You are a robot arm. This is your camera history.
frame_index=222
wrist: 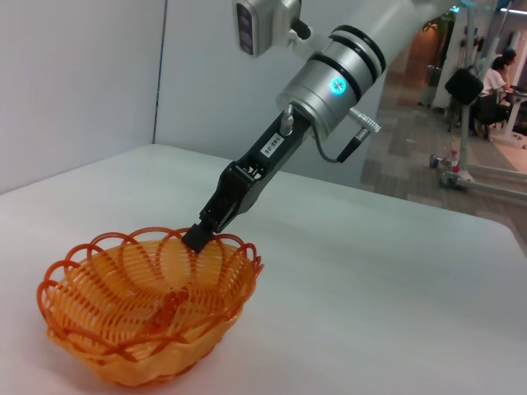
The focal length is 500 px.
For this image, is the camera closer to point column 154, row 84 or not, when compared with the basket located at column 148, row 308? Nope.
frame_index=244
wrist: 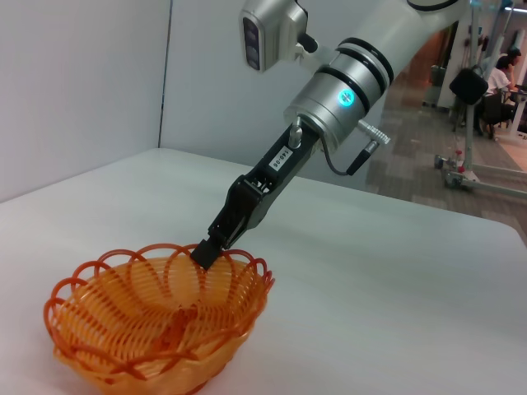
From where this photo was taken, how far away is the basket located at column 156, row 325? The camera sees the basket located at column 156, row 325 at a depth of 35 cm.
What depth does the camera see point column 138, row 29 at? In this image, the depth of point column 138, row 29 is roughly 70 cm.
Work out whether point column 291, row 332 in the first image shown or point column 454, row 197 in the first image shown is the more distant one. Between point column 291, row 332 in the first image shown and point column 454, row 197 in the first image shown, the more distant from the lens is point column 454, row 197 in the first image shown.
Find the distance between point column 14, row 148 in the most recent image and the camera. The estimated depth of point column 14, row 148 in the most recent image from the camera is 53 cm.
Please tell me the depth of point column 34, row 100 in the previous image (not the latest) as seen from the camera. The depth of point column 34, row 100 in the previous image (not the latest) is 55 cm.
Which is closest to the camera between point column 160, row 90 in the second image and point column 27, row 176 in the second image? For point column 160, row 90 in the second image versus point column 27, row 176 in the second image, closer to the camera is point column 27, row 176 in the second image.
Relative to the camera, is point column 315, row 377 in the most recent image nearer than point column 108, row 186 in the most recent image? Yep.
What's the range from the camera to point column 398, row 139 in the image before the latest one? The camera's distance to point column 398, row 139 in the image before the latest one comes out to 497 cm.
